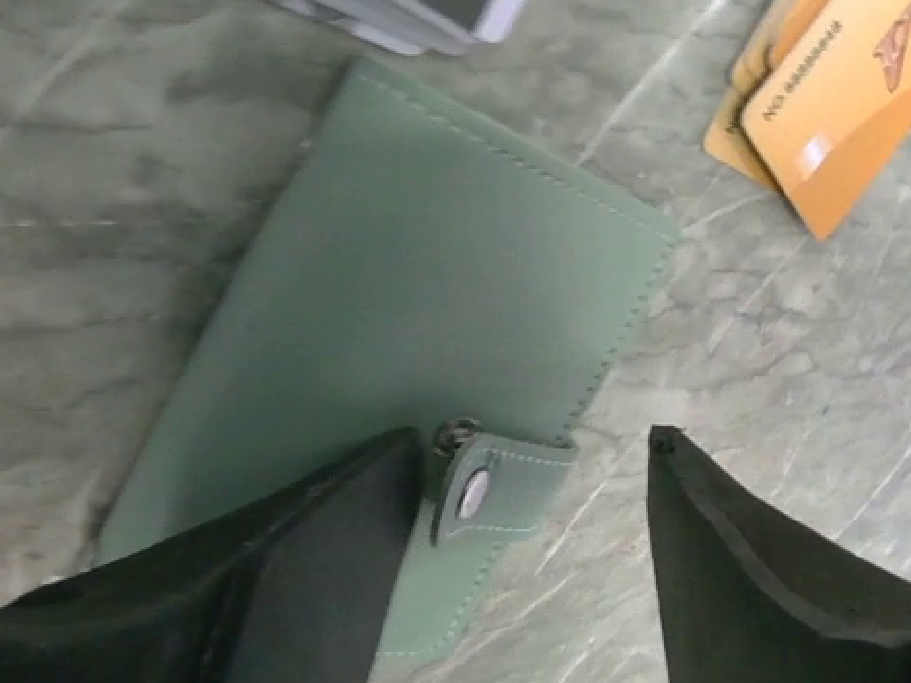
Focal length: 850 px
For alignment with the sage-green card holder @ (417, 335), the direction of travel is left.
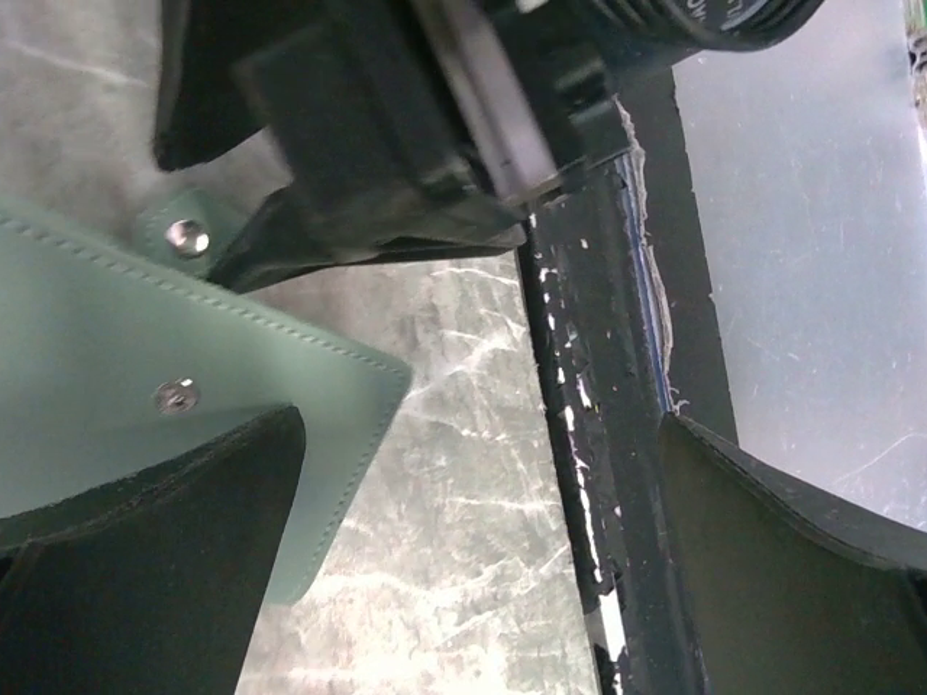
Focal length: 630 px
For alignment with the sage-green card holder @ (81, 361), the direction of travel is left.
